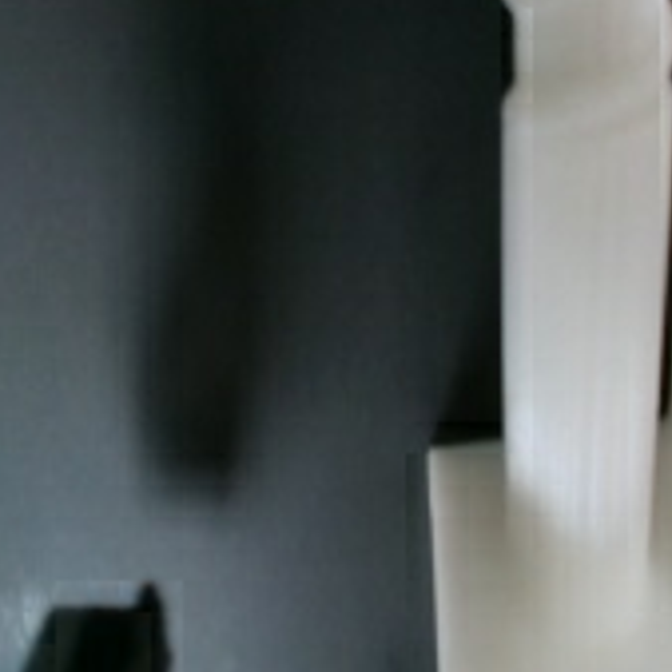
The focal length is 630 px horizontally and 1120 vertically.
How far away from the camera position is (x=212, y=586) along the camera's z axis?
0.094 metres

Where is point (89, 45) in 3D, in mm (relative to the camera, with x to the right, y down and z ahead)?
(-29, -19, 74)

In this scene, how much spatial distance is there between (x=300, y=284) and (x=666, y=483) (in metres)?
0.046

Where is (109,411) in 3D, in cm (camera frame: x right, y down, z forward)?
(-3.1, 0.6, 8.7)

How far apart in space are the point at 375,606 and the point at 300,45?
0.048m

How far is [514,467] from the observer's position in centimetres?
6.7

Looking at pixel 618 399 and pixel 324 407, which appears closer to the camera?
pixel 618 399

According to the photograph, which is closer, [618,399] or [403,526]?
[618,399]

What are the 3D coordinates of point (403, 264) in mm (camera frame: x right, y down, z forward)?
(9, -5, 79)

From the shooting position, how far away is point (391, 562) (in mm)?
92

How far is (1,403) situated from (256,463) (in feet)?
0.116

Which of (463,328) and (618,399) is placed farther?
(463,328)

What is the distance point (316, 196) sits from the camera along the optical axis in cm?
7.7

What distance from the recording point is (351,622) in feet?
0.312

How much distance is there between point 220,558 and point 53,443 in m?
0.025

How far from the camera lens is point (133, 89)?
0.247 ft

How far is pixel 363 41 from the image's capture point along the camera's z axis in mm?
72

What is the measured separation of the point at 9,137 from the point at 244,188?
2.9 centimetres

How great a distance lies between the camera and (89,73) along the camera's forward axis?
7.5 cm

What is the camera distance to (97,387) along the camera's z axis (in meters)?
0.086
